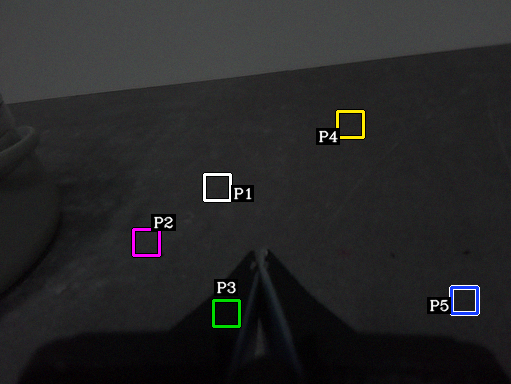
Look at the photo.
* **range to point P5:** 24.8 centimeters
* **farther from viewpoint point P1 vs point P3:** point P1
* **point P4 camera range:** 49.6 centimeters
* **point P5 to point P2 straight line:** 26.7 centimeters
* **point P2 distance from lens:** 36.0 centimeters
